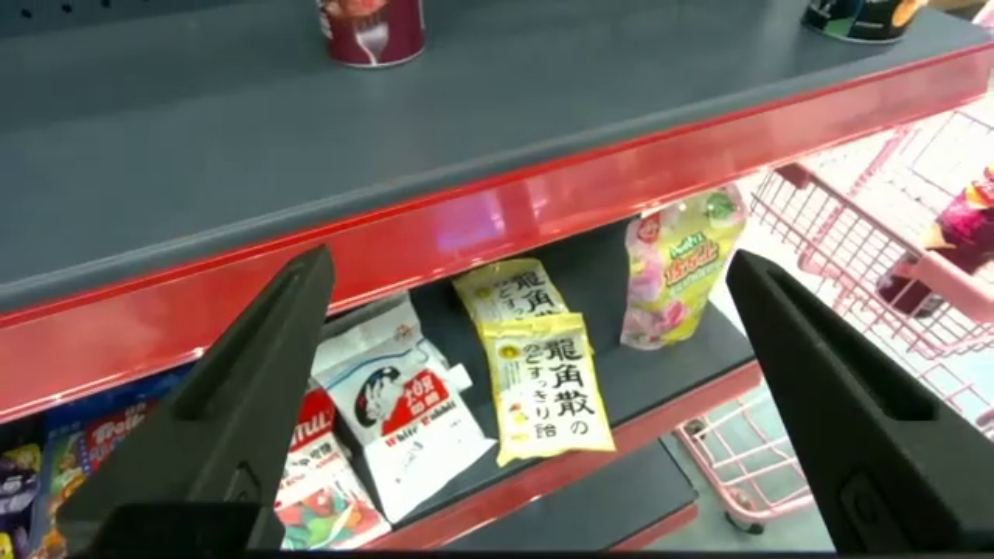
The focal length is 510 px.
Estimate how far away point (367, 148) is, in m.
0.254
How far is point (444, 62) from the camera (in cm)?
31.9
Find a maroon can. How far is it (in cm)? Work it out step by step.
Position in the image: (370, 28)
Opposite edges: (325, 34), (423, 34)
Size in pixels = 423 - 325 = 98 px
True size ≈ 6.0 cm
Distance from the camera = focal length × true size / size in pixels = 510 × 6.0 / 98 = 31.2 cm
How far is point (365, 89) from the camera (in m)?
0.299
